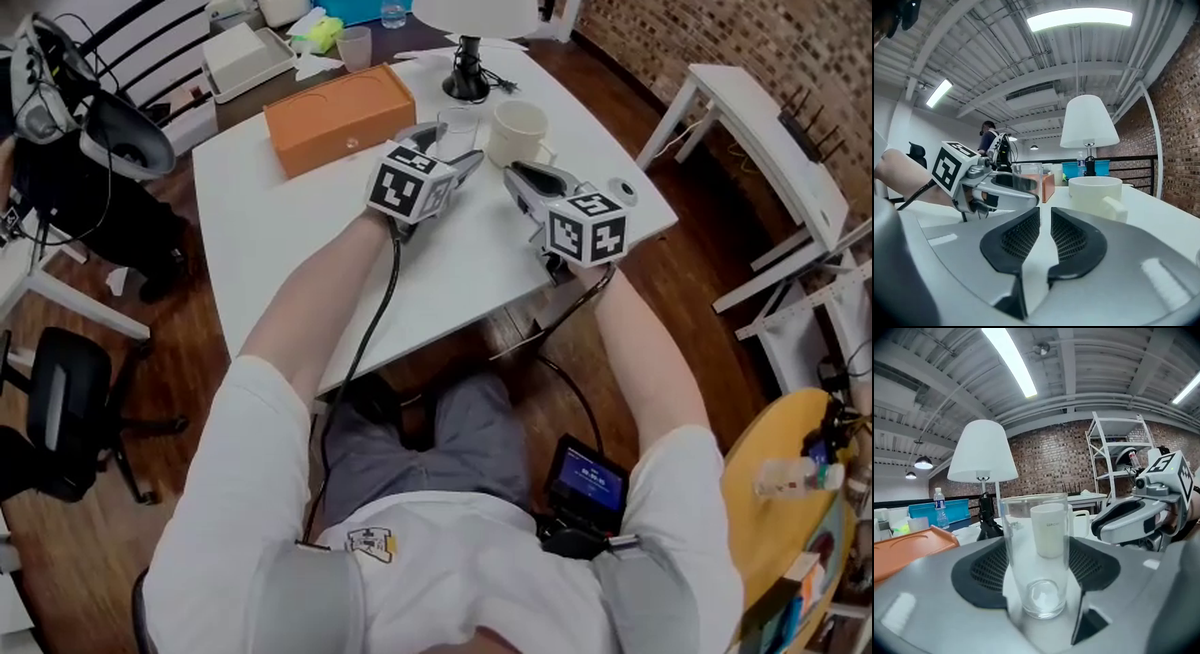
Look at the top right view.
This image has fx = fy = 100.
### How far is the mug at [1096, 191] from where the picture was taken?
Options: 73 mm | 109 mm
109 mm

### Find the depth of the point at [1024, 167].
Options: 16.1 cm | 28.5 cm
16.1 cm

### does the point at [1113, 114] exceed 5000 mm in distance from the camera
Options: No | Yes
No

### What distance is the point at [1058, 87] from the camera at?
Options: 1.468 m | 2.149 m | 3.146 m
2.149 m

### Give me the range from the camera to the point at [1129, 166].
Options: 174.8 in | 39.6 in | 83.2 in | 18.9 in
83.2 in

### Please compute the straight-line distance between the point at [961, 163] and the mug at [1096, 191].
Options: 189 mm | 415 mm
189 mm

